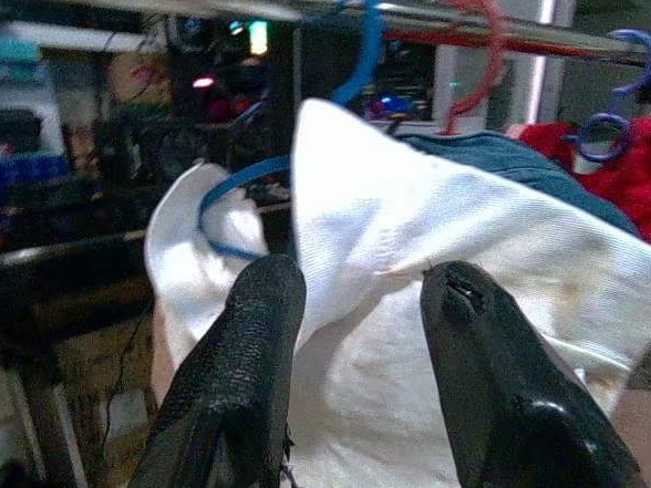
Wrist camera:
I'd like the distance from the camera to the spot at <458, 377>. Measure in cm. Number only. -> 7.9
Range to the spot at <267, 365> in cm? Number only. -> 6.5
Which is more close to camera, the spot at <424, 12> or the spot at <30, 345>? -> spot at <424, 12>
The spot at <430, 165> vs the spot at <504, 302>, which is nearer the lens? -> spot at <504, 302>
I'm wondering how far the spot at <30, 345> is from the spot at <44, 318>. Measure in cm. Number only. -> 8.1
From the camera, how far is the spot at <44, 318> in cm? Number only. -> 88.9
